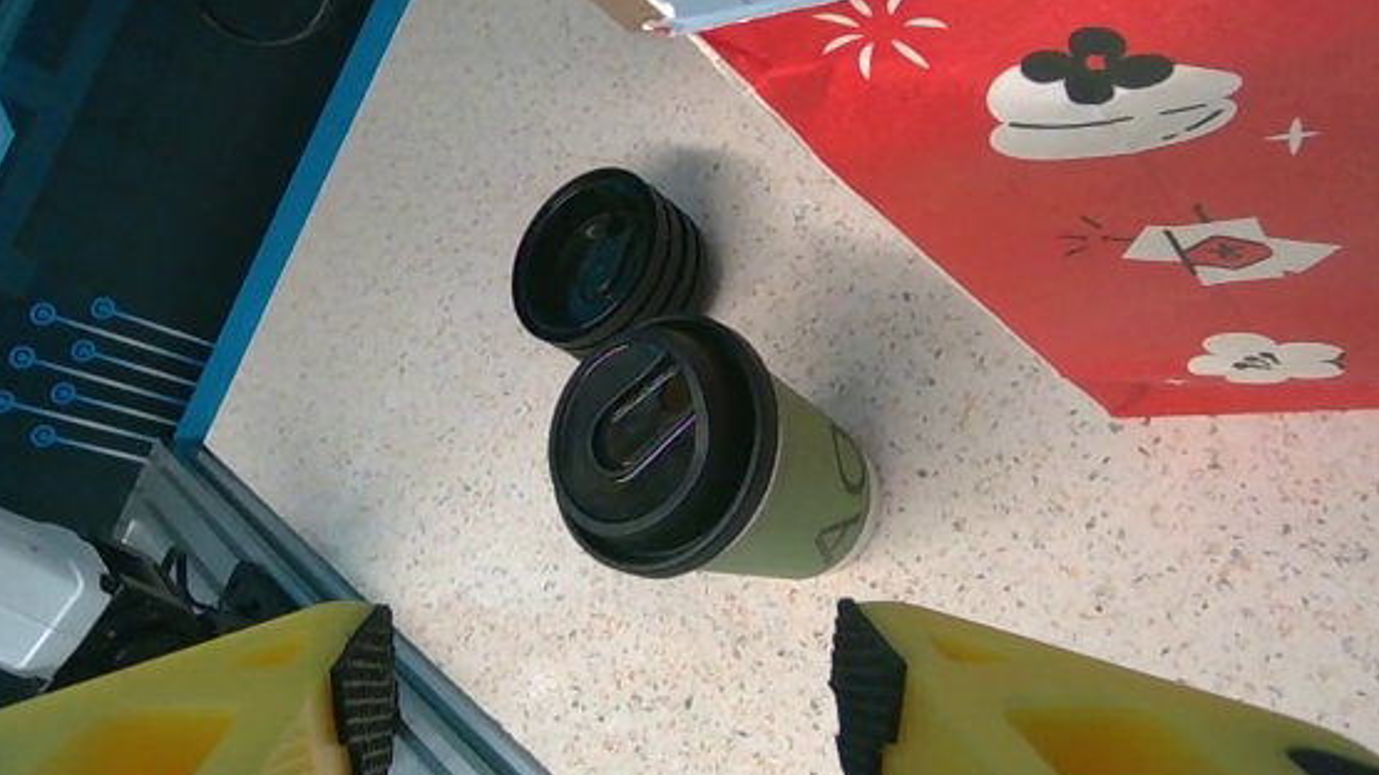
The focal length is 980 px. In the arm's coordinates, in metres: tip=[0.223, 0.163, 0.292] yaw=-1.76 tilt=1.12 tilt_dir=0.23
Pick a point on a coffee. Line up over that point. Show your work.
Coffee: pixel (706, 455)
Going straight down, the gripper lands at: (1226, 759)
Offset right in the picture: about -0.094 m
Offset up in the picture: about 0.083 m
Picture right, in the arm's axes = (cos(yaw), sin(yaw)) = (cos(-1.76), sin(-1.76)) = (-0.188, -0.982)
Picture up, in the arm's axes = (-sin(yaw), cos(yaw)) = (0.982, -0.188)
Move = offset right * picture right + offset up * picture up = -0.094 * (-0.188, -0.982) + 0.083 * (0.982, -0.188) = (0.099, 0.077) m
Goal = tip + move = (0.223, 0.163) + (0.099, 0.077) = (0.322, 0.240) m
Length of the move = sqrt(0.099^2 + 0.077^2) = 0.125 m
Lined up to begin with (within 0.02 m)? 0.125 >= 0.02, so no
